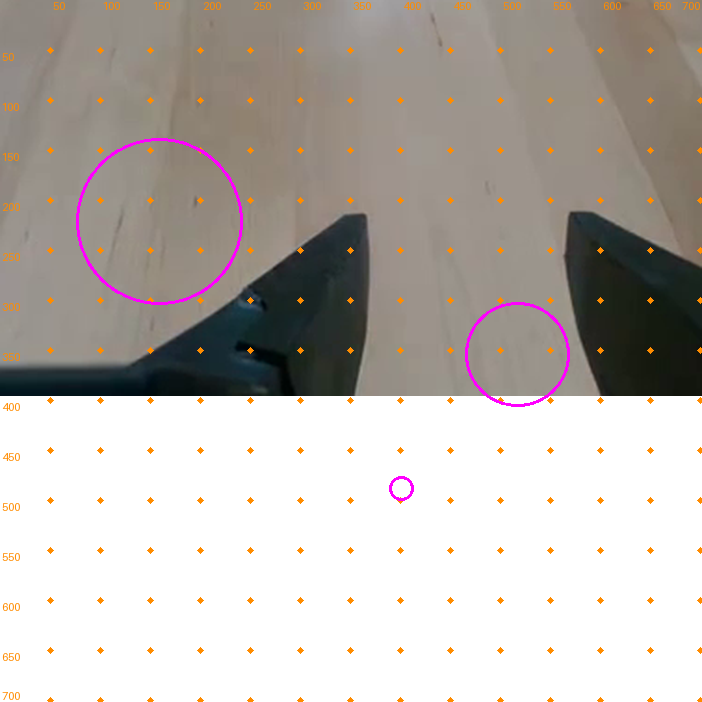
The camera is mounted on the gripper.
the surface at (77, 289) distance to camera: 197 mm
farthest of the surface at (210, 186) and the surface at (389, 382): The surface at (210, 186)
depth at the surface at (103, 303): 195 mm
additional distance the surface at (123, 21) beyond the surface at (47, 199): 53 mm
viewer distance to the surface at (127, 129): 234 mm
